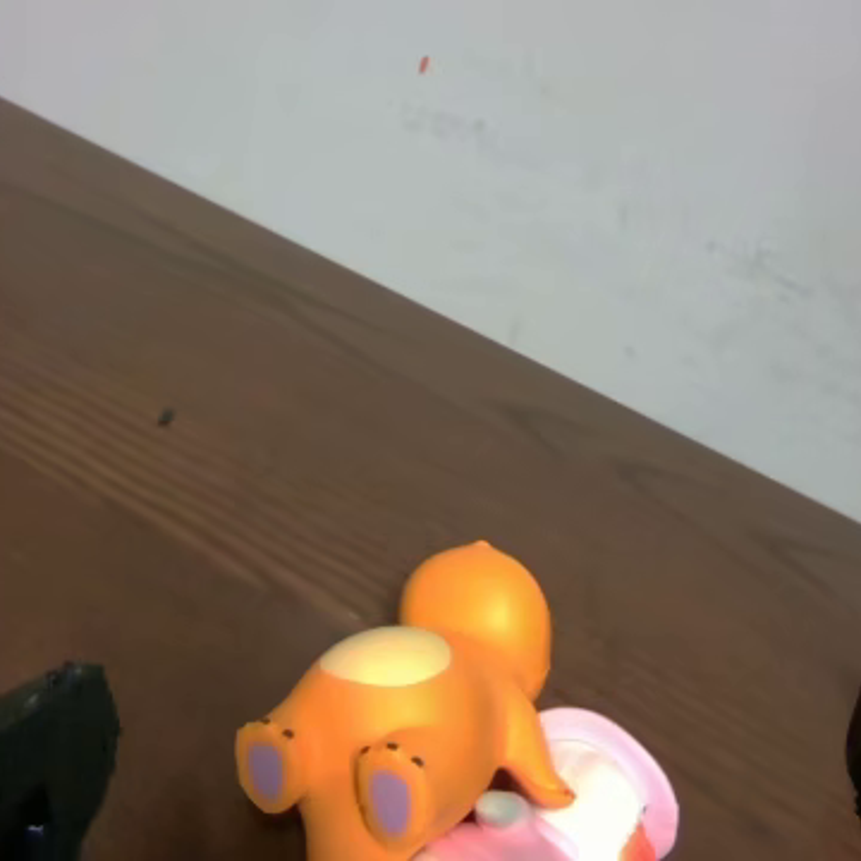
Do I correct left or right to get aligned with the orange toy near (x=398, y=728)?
Left.
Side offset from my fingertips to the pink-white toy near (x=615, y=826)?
4.5 centimetres right.
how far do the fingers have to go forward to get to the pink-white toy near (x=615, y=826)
8.9 centimetres.
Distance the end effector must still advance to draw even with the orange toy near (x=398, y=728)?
8.4 centimetres.
